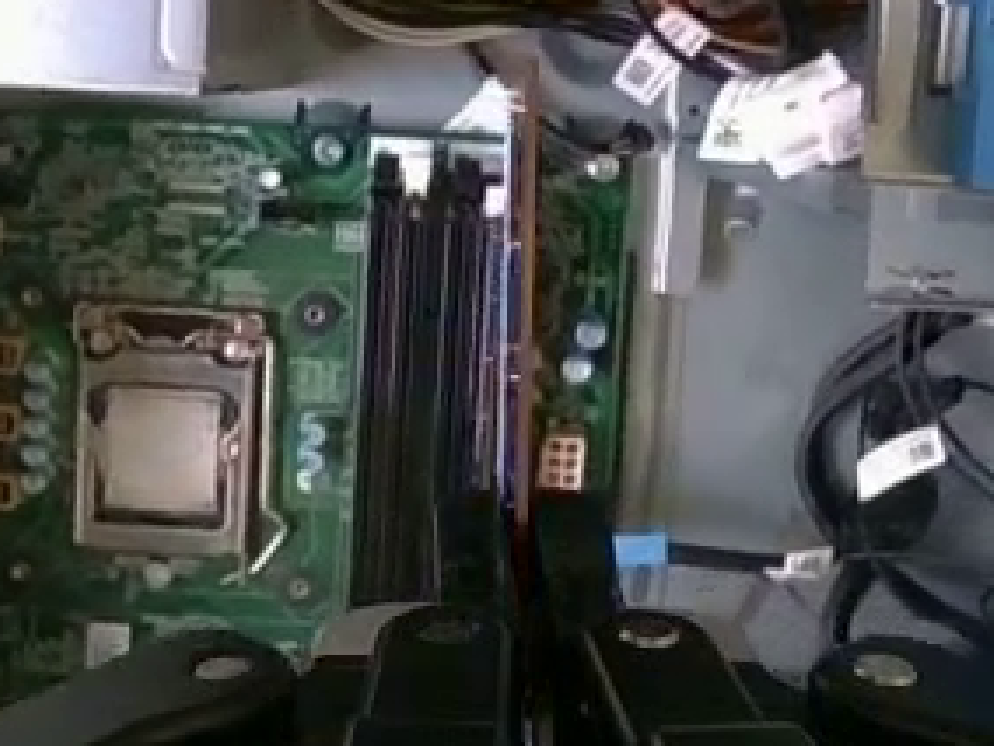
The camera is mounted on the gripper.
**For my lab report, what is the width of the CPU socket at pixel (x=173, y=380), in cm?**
5.0 cm

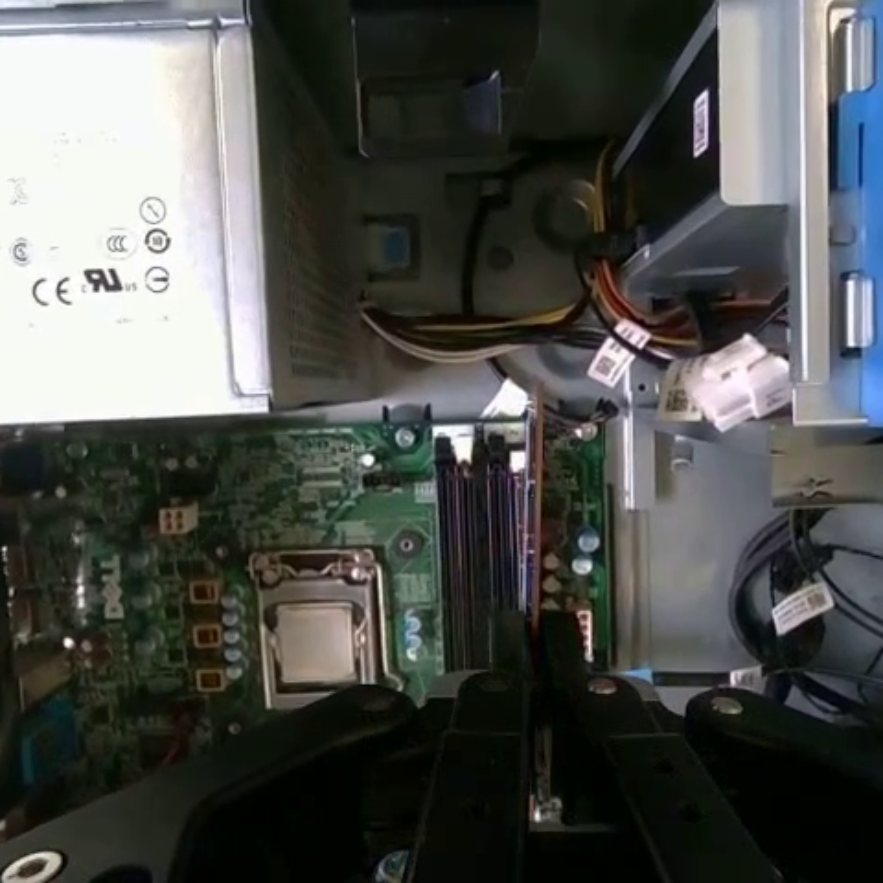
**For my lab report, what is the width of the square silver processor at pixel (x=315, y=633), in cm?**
3.3 cm

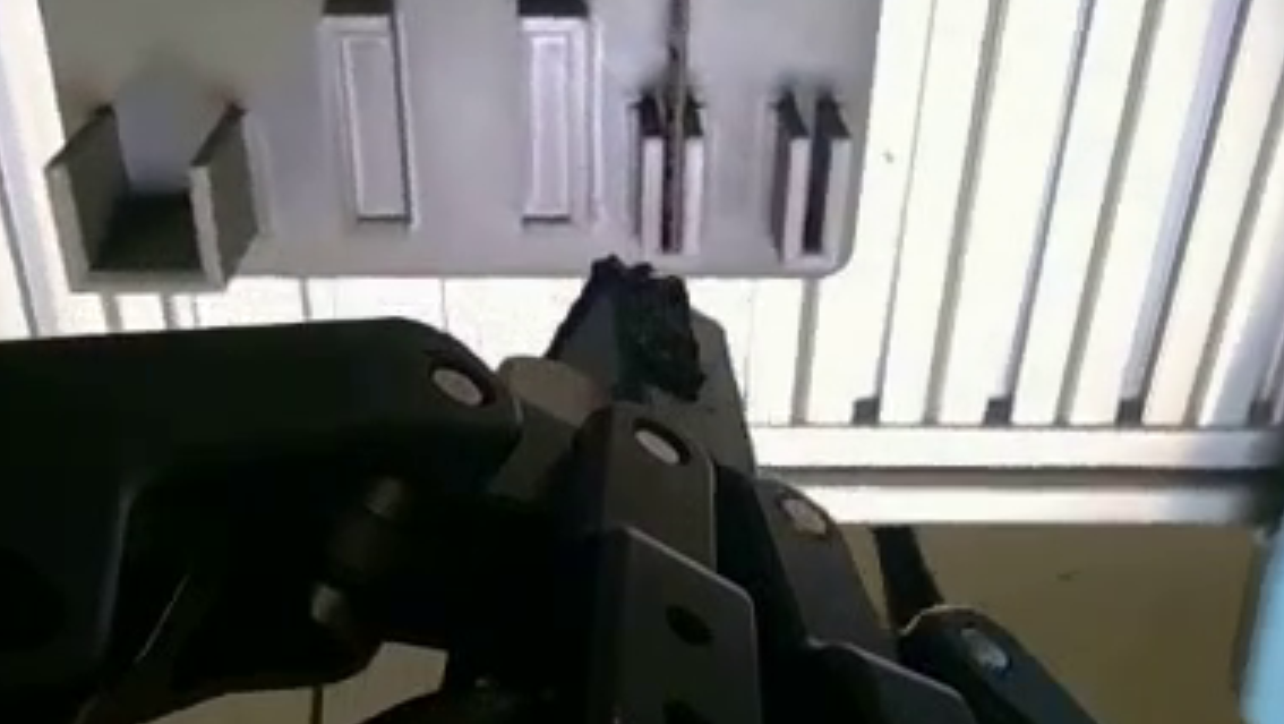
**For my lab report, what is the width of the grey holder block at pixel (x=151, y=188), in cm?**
4.7 cm

